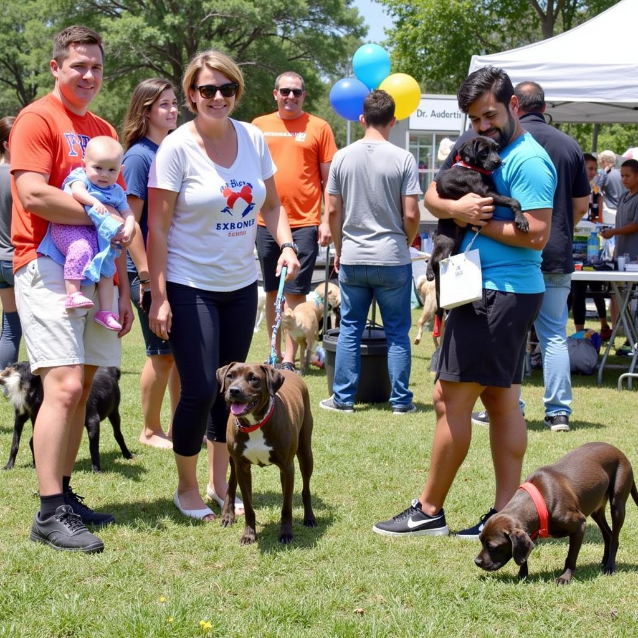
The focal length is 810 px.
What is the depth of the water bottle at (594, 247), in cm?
835.9
